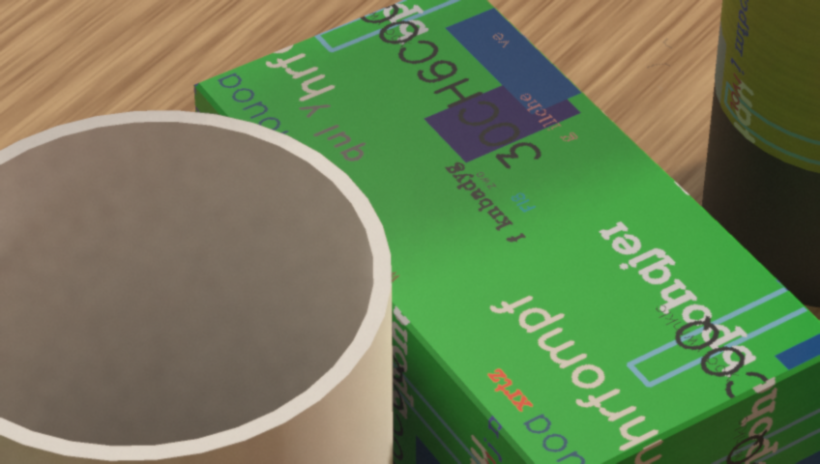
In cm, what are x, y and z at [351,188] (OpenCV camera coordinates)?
(-1.0, -0.8, 47.2)

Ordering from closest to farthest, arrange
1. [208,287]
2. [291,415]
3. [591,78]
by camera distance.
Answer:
1. [291,415]
2. [208,287]
3. [591,78]

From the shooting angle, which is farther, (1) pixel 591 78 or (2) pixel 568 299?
(1) pixel 591 78

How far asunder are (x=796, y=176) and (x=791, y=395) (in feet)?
0.333

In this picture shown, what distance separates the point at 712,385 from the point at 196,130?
0.103m

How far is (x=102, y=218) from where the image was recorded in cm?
49.8

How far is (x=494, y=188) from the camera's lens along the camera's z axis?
51.8 centimetres

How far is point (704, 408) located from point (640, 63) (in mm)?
200

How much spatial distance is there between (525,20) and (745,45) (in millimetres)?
114

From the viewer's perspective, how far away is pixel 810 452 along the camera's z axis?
1.656 feet

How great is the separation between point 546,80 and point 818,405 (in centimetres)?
9.0

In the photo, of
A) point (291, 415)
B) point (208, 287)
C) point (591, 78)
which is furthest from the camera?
point (591, 78)

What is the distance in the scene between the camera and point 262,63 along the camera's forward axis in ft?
1.785

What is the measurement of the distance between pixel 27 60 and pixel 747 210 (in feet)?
0.608

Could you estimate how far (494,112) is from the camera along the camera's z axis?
1.750 ft

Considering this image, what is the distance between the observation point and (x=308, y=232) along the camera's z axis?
1.604 feet

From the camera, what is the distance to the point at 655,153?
0.640 meters

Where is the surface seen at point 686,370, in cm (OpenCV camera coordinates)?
(4.9, 2.5, 48.4)

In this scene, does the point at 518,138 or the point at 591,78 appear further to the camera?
the point at 591,78

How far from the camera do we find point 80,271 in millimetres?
505

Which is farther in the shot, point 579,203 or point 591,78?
point 591,78

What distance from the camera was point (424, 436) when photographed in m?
0.506

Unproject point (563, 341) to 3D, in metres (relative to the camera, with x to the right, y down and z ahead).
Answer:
(0.028, 0.020, 0.489)
